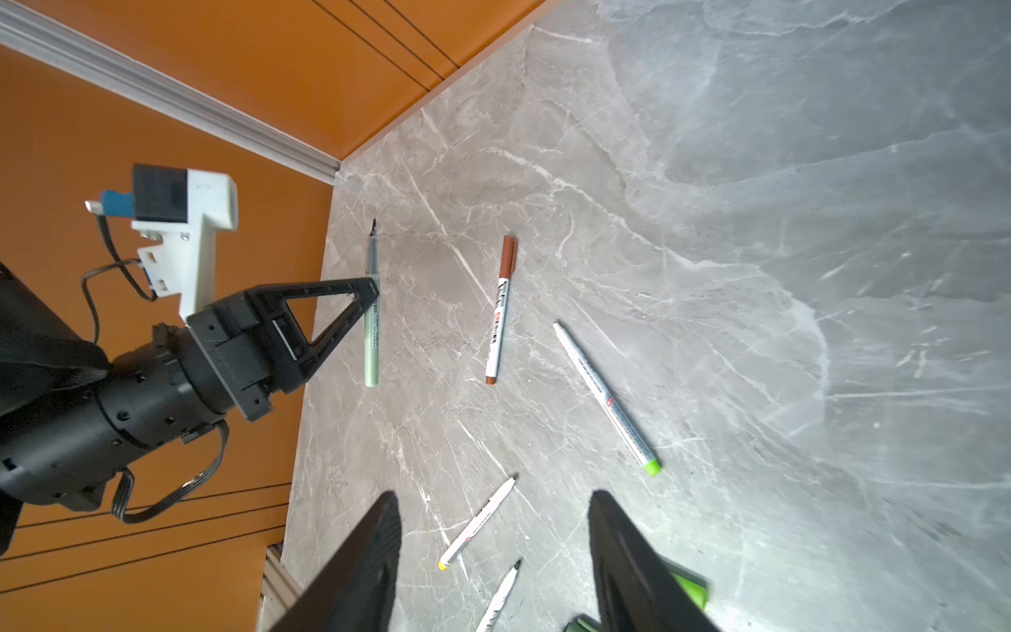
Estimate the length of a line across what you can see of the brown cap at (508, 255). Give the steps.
Actual size: about 3.9 cm
Edge pixels: (506, 278), (511, 237)
Size in pixels = sqrt((511 - 506)^2 + (278 - 237)^2) = 41 px
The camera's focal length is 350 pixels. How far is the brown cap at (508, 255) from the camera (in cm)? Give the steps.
Distance from the camera = focal length * actual size / size in pixels = 350 * 3.9 / 41 = 33.3 cm
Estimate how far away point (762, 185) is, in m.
0.228
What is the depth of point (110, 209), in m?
0.198
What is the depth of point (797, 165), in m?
0.217
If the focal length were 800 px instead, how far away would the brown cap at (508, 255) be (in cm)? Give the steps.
Distance from the camera = focal length * actual size / size in pixels = 800 * 3.9 / 41 = 76.1 cm
